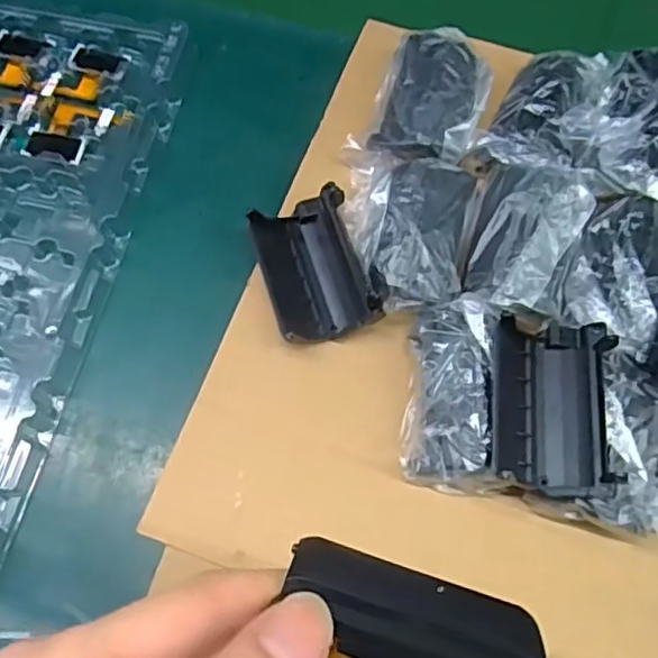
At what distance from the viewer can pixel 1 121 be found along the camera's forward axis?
1.176 feet

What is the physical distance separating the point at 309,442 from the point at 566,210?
15.8 centimetres

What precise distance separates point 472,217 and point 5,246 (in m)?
0.23

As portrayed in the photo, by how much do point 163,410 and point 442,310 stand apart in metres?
0.14

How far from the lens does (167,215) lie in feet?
1.13

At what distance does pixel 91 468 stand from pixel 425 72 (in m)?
0.25

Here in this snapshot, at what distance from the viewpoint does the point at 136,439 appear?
0.30 m

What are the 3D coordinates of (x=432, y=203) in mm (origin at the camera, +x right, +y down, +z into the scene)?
(48, -58, 309)

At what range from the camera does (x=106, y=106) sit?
1.189 ft

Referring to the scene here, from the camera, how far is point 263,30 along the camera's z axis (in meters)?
0.38

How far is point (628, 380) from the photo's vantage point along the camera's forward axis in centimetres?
27.8

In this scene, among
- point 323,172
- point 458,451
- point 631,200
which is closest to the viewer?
point 458,451

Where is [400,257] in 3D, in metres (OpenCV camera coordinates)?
(0.032, -0.032, 0.297)

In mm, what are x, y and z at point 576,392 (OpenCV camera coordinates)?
(103, 26, 277)

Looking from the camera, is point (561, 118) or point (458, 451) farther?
point (561, 118)

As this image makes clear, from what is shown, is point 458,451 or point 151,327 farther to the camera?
point 151,327

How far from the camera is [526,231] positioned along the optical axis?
300 mm

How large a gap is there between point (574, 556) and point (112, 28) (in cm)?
35.7

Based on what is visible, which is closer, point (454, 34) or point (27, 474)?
point (27, 474)

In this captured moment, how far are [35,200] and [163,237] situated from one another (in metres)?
0.07

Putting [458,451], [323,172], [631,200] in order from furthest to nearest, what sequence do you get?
[323,172] > [631,200] > [458,451]

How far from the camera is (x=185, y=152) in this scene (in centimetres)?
35.9

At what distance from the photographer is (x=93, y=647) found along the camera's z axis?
0.479 ft
